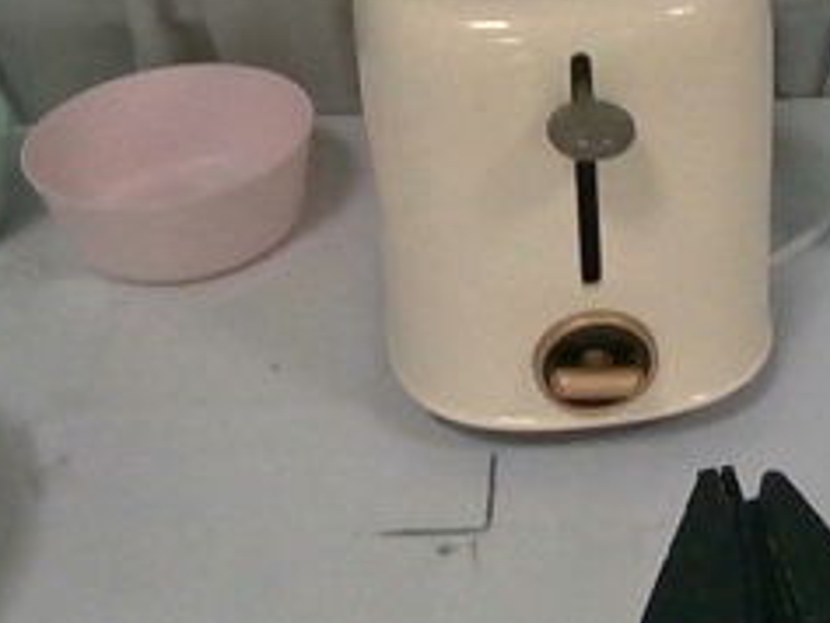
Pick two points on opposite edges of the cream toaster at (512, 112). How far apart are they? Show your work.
Real size: about 12.3 cm
Endpoints: (365, 112), (768, 112)
Size in the image = 768 - 365 = 403 px
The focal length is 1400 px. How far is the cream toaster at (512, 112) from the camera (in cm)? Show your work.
Distance = focal length * real size / size in the image = 1400 * 12.3 / 403 = 42.7 cm
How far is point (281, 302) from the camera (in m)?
0.548
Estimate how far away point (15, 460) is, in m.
0.478
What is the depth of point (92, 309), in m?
0.550
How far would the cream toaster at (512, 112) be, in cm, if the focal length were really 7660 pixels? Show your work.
Distance = focal length * real size / size in the image = 7660 * 12.3 / 403 = 233.8 cm
